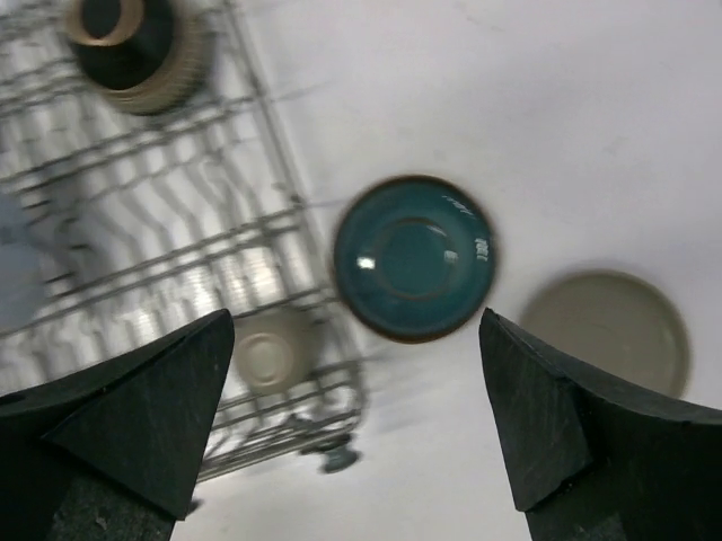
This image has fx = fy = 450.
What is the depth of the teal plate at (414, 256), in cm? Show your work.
Real span ≈ 13.8 cm
Edge pixels: (365, 325), (461, 192)
Apparent span = √((461 - 365)² + (325 - 192)²) = 164 px
Depth = focal length × real span / apparent span = 450 × 13.8 / 164 = 37.9 cm
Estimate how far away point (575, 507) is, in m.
0.080
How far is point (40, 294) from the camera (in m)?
0.374
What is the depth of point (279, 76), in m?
0.394
